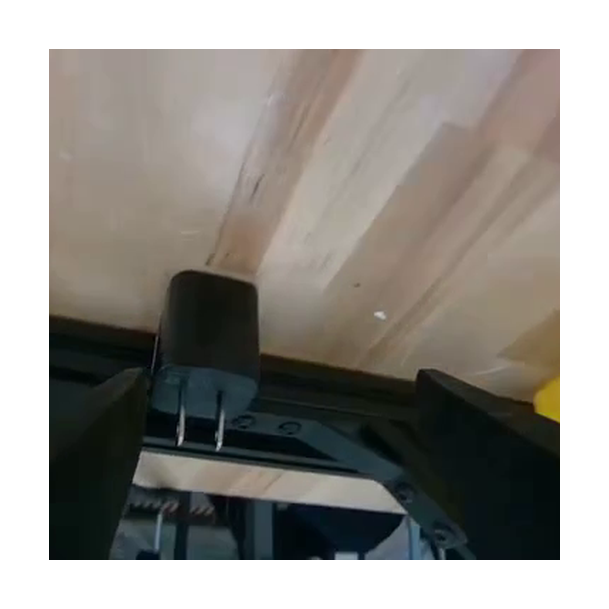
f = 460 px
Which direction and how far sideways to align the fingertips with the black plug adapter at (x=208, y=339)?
Maybe 21 mm left.

